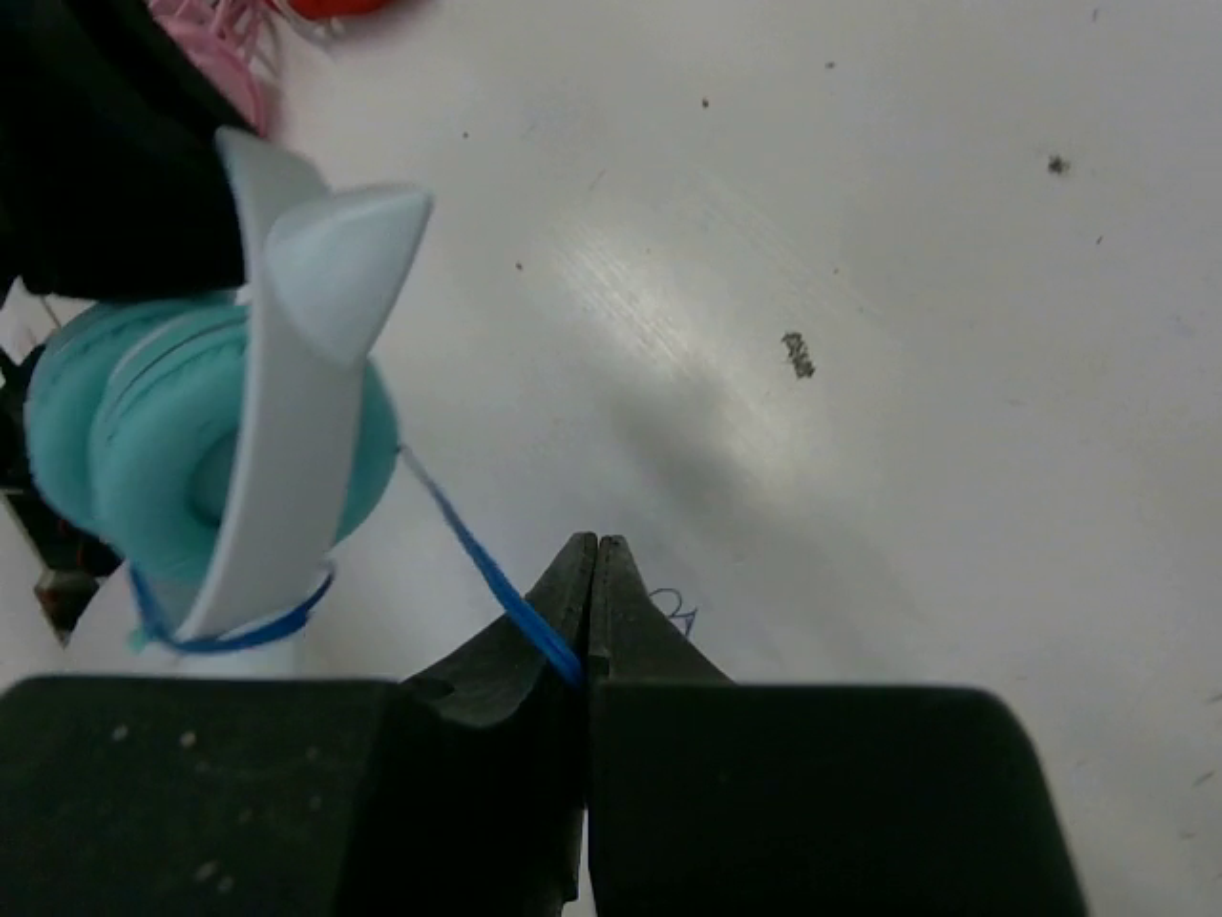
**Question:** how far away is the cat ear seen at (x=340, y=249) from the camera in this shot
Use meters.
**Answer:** Around 0.179 meters.

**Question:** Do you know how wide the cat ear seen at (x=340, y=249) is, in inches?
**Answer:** Looks like 1.3 inches.

